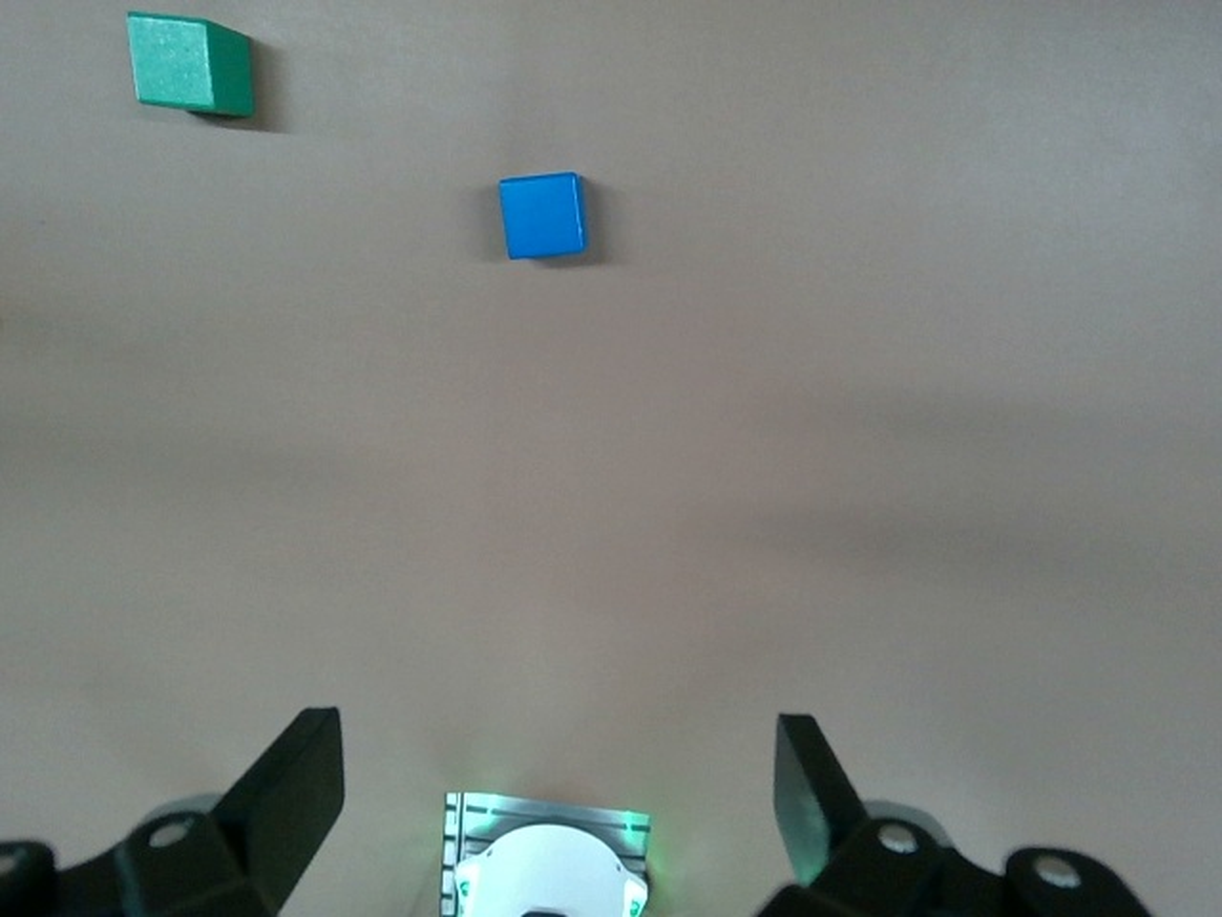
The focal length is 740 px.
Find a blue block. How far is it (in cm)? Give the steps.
Pixel: (541, 205)
Endpoints: (539, 176), (547, 256)
Apparent size = sqrt((547 - 539)**2 + (256 - 176)**2) = 80 px
Physical size ~ 4.9 cm
Depth = focal length * physical size / apparent size = 740 * 4.9 / 80 = 45.3 cm
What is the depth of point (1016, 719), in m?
0.65
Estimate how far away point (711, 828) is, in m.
0.70
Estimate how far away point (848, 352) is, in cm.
54.0
